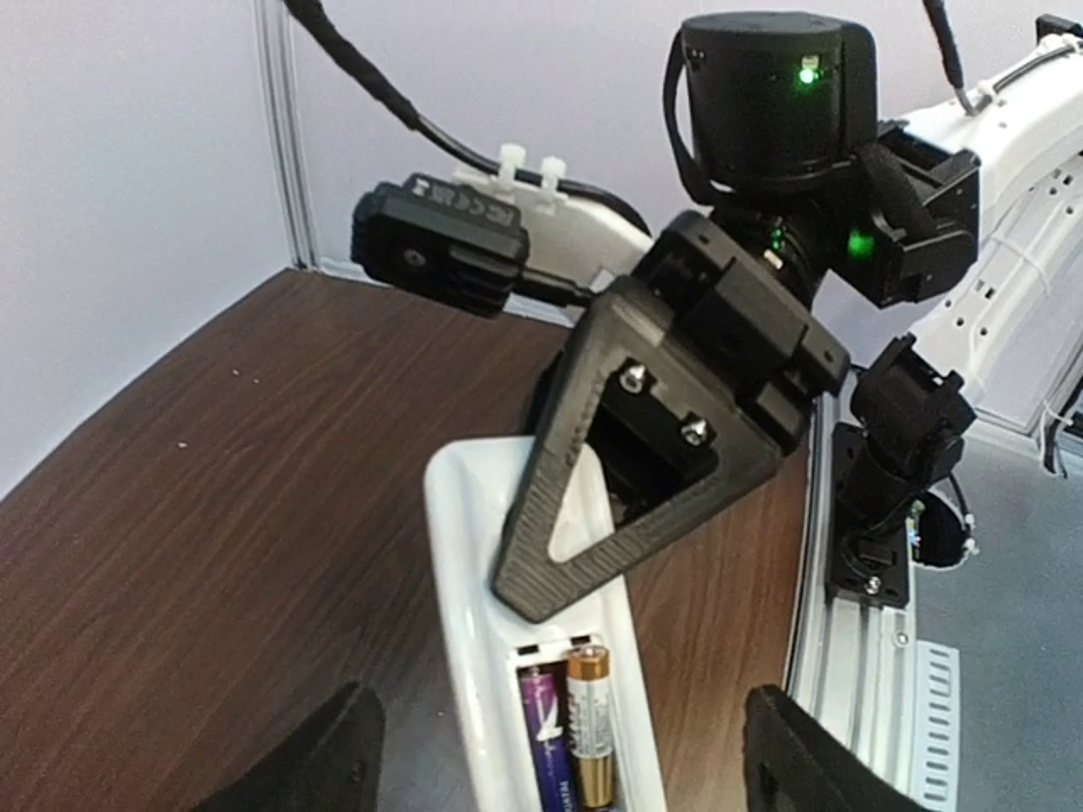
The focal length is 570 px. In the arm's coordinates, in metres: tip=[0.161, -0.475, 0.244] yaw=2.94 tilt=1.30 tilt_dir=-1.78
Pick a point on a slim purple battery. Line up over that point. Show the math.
Slim purple battery: at (538, 689)
Spot straight below the gripper: (555, 775)
Error right in the image ≈ -0.004 m
Error up in the image ≈ 0.019 m
Image right, in the arm's axes = (cos(yaw), sin(yaw)) = (cos(2.94), sin(2.94)) = (-0.980, 0.200)
Image up, in the arm's axes = (-sin(yaw), cos(yaw)) = (-0.200, -0.980)
Move = error right · image right + error up · image up = -0.004 · (-0.980, 0.200) + 0.019 · (-0.200, -0.980) = (0.000, -0.019) m
Goal = tip + move = (0.161, -0.475) + (0.000, -0.019) = (0.161, -0.494) m
Length of the move = √(0.000² + (-0.019)²) = 0.019 m
Lined up already (within 0.02 m)? 0.019 < 0.02, so yes
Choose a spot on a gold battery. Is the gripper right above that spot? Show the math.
Gold battery: at (588, 663)
Spot straight below the gripper: (555, 775)
Error right in the image ≈ 0.007 m
Error up in the image ≈ 0.022 m
Image right, in the arm's axes = (cos(yaw), sin(yaw)) = (cos(2.94), sin(2.94)) = (-0.980, 0.200)
Image up, in the arm's axes = (-sin(yaw), cos(yaw)) = (-0.200, -0.980)
Move = error right · image right + error up · image up = 0.007 · (-0.980, 0.200) + 0.022 · (-0.200, -0.980) = (-0.011, -0.020) m
Goal = tip + move = (0.161, -0.475) + (-0.011, -0.020) = (0.150, -0.495) m
Length of the move = √((-0.011)² + (-0.020)²) = 0.023 m
Lined up (within 0.02 m)? 0.023 ≥ 0.02, so no
